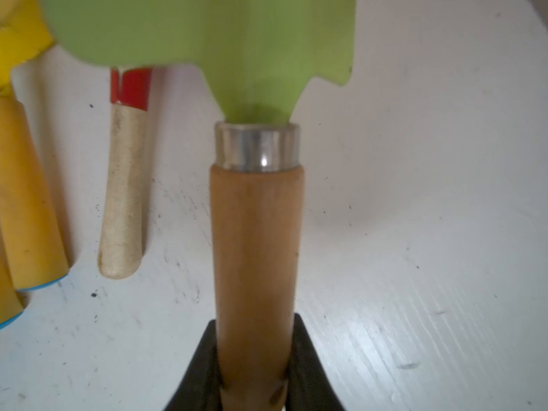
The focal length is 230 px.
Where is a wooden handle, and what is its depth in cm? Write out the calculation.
Location: (120, 247)
Endpoints: (117, 278), (134, 107)
Size in the image = sqrt((134 - 117)^2 + (278 - 107)^2) = 172 px
Physical size: about 8.7 cm
Depth = focal length * physical size / size in the image = 230 * 8.7 / 172 = 11.6 cm
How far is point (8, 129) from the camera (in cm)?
12.7
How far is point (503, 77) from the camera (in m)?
0.121
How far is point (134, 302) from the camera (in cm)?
14.6
